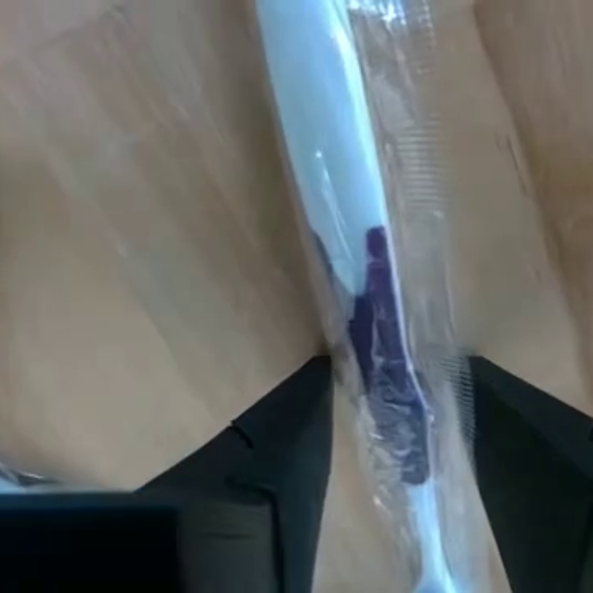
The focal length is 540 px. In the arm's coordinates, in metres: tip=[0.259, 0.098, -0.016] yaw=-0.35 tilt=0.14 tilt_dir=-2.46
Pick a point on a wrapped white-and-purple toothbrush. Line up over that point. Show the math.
Wrapped white-and-purple toothbrush: at (359, 282)
Where the gripper would land: (409, 383)
Gap right in the picture ≈ -0.010 m
Gap up in the picture ≈ 0.026 m
Picture right, in the arm's axes = (cos(yaw), sin(yaw)) = (cos(-0.35), sin(-0.35)) = (0.939, -0.343)
Picture up, in the arm's axes = (-sin(yaw), cos(yaw)) = (0.343, 0.939)
Move = gap right × picture right + gap up × picture up = -0.010 × (0.939, -0.343) + 0.026 × (0.343, 0.939) = (0.000, 0.028) m
Goal = tip + move = (0.259, 0.098) + (0.000, 0.028) = (0.259, 0.126) m
Distance to move = √(0.000² + 0.028²) = 0.028 m
Lined up already (within 0.02 m)? 0.028 ≥ 0.02, so no
